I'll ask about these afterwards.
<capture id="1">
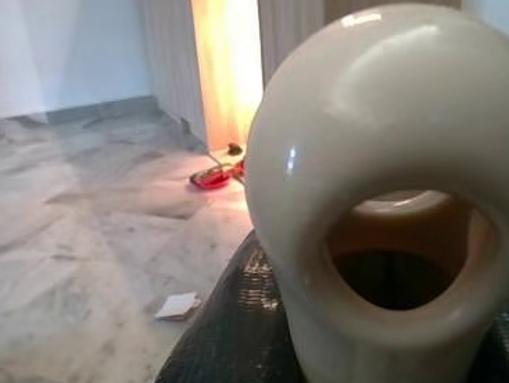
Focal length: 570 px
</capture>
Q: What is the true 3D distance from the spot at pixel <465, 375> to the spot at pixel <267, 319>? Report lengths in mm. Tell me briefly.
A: Estimated: 24 mm.
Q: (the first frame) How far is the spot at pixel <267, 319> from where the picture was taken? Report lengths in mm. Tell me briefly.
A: About 68 mm.
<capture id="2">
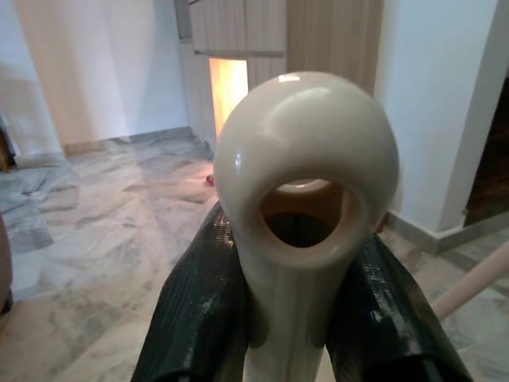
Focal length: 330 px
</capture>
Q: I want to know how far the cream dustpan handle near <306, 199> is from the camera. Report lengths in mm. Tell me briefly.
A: 64 mm, roughly.
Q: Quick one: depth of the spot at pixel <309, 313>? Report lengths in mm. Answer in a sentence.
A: It's about 65 mm away.
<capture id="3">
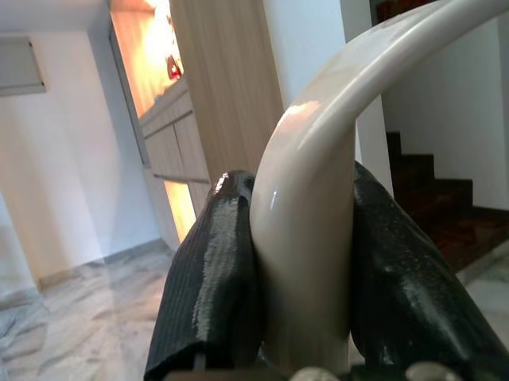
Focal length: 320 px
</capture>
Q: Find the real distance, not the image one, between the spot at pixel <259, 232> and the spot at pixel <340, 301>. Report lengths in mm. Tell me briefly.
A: 22 mm
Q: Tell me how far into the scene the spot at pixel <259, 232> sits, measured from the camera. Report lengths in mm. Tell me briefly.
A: Somewhere near 63 mm.
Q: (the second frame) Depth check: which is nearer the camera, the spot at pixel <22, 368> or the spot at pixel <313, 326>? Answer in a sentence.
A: The nearer one is the spot at pixel <313, 326>.
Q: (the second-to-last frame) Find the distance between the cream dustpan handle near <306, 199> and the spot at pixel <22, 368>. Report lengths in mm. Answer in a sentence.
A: I get 1188 mm.
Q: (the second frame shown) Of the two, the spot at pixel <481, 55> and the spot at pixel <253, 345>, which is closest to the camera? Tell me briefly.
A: Going with the spot at pixel <253, 345>.
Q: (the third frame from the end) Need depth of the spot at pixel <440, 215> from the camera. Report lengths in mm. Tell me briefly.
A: About 61 mm from the camera.
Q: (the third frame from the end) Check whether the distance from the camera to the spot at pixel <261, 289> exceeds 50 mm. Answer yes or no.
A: Yes.
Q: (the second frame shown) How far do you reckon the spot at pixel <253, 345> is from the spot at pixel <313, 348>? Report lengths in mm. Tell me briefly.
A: Just about 15 mm.
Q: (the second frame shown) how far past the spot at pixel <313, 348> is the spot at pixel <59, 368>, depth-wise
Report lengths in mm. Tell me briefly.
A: About 825 mm.
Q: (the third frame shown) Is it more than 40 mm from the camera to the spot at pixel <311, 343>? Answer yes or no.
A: Yes.
